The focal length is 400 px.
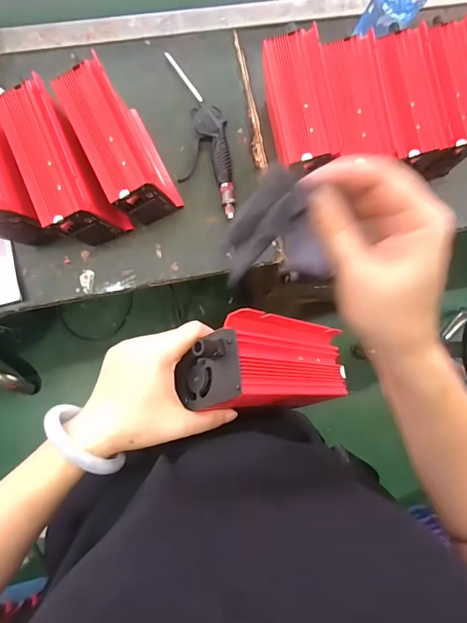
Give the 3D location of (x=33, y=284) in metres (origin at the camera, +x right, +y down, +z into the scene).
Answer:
(-0.300, -0.041, 0.602)

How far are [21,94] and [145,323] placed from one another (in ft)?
2.99

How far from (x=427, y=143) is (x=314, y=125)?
0.494 feet

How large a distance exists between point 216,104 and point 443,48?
32.3 cm

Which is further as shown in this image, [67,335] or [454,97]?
[67,335]

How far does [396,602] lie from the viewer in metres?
0.19

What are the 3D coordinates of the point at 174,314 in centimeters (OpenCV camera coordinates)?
(-19.4, 1.0, 131.6)

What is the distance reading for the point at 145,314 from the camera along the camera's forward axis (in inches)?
52.34

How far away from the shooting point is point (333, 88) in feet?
1.69

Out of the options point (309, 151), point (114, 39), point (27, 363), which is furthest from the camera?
point (27, 363)

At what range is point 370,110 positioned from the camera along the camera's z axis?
1.698 feet

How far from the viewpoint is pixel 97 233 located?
0.56 metres

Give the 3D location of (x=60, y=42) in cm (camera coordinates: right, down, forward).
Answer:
(-26.5, -41.3, 61.4)

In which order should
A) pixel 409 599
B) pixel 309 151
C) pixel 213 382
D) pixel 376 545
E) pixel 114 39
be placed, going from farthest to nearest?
pixel 114 39
pixel 309 151
pixel 213 382
pixel 376 545
pixel 409 599

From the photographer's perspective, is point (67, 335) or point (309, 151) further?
point (67, 335)

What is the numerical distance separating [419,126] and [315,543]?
522 millimetres

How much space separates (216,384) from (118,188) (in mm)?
291

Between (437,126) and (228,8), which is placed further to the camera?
(228,8)

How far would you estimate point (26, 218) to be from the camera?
1.652ft

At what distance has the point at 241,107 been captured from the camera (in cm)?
64.2

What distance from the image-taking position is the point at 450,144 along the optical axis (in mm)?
525

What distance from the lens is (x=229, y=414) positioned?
362 mm

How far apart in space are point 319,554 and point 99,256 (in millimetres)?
522
